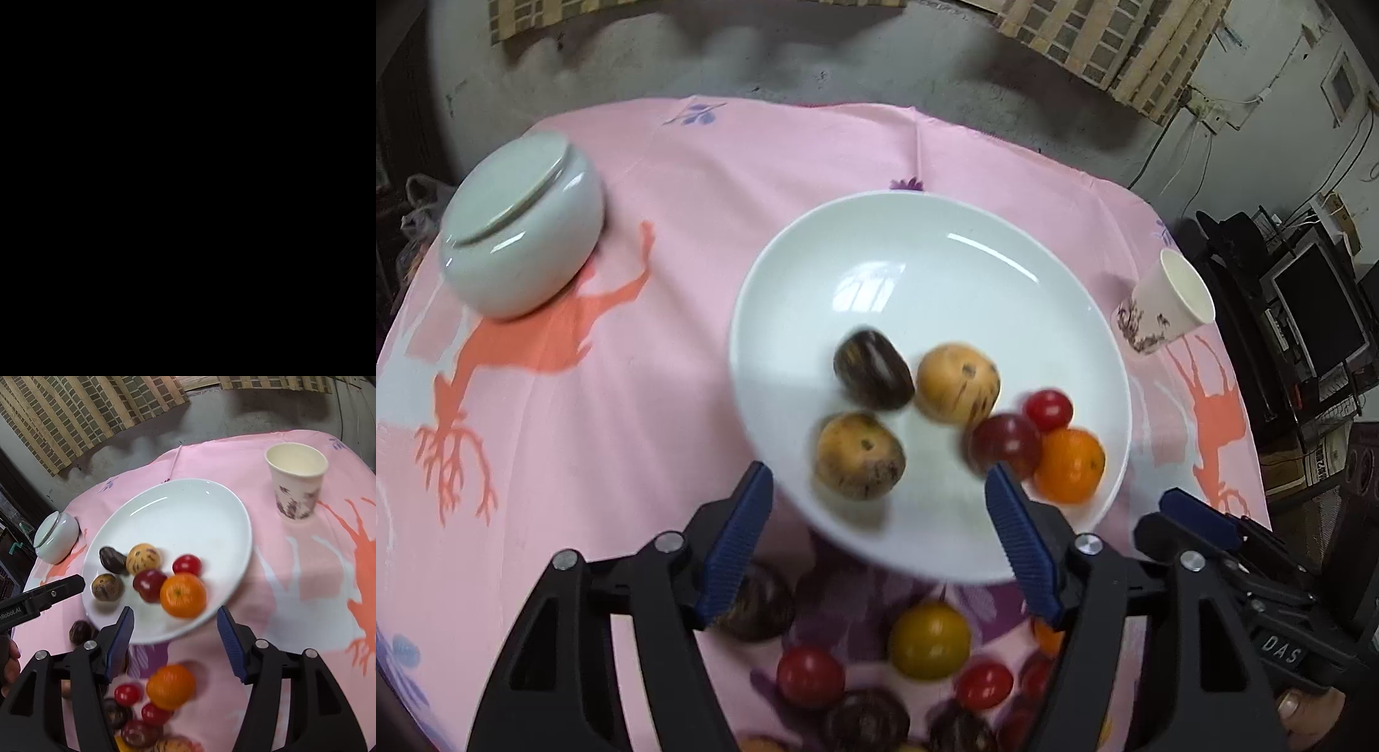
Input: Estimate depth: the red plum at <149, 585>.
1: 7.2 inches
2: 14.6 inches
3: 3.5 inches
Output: 1
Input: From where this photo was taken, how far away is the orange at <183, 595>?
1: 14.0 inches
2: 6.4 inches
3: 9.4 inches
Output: 2
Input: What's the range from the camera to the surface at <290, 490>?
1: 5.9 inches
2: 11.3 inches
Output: 1
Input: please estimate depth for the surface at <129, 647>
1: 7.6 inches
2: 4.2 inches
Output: 1
